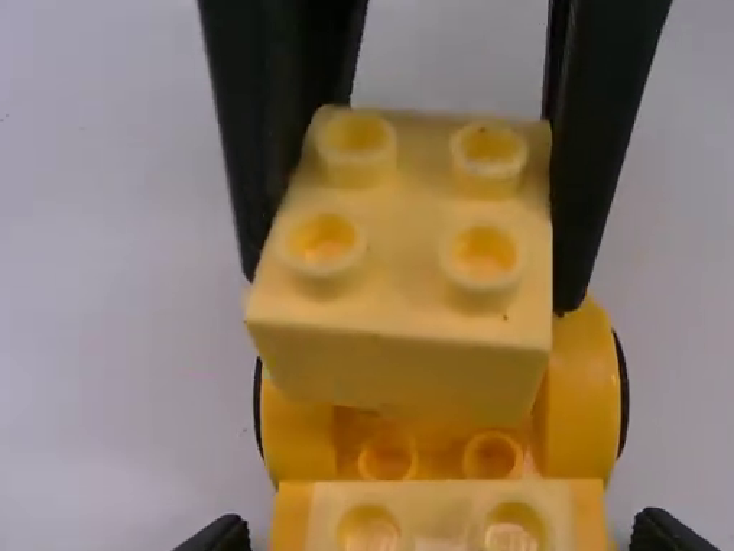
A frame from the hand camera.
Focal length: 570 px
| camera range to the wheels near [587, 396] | 7.9 cm. |
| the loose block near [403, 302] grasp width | 3.2 cm. |
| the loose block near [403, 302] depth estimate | 6.1 cm. |
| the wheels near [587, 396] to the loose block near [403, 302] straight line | 3.3 cm. |
